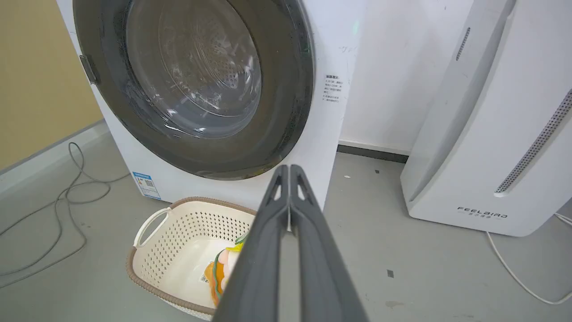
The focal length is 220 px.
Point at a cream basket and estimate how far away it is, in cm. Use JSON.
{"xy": [178, 228], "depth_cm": 59.3}
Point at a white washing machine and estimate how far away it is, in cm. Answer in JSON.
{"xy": [333, 53], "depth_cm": 35.2}
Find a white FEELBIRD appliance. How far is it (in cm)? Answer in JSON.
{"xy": [492, 133], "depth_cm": 49.8}
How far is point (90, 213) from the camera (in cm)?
72.3
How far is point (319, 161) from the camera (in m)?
0.483
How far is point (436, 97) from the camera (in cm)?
65.1
